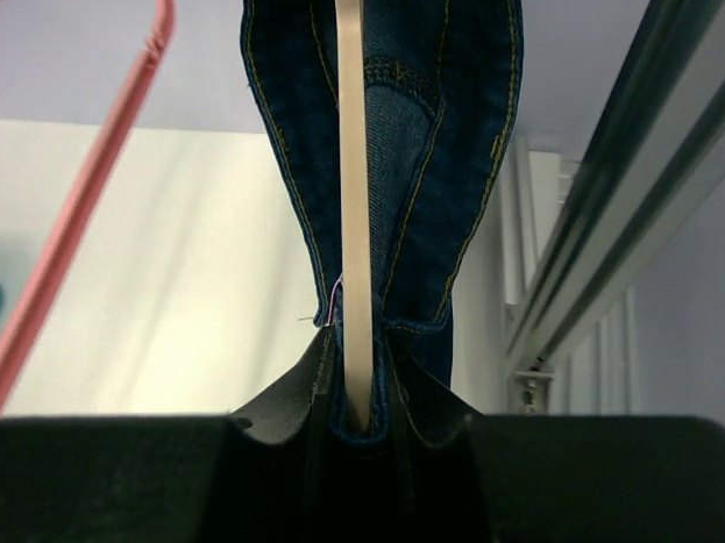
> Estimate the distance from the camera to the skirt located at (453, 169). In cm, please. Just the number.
18.2
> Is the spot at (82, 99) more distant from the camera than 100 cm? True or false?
False
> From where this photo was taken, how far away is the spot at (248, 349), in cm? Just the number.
53.8
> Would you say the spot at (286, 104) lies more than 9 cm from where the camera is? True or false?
True
